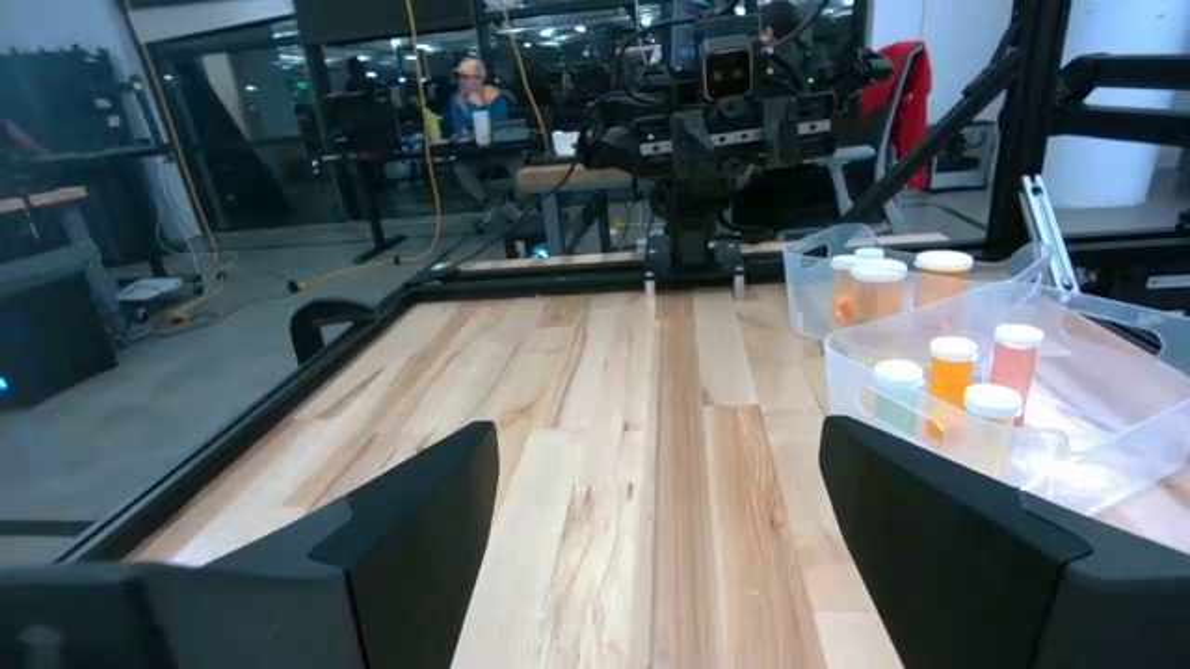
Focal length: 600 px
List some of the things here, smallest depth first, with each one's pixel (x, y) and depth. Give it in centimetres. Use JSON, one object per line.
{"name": "wooden desk", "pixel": [662, 500], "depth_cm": 36.9}
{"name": "clear plastic bin", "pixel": [1105, 432], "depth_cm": 39.1}
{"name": "clear plastic bin", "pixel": [807, 261], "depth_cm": 55.4}
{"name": "wooden desk", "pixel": [64, 196], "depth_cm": 245.3}
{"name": "white cup", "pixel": [480, 118], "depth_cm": 329.2}
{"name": "black computer monitor", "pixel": [361, 121], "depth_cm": 337.8}

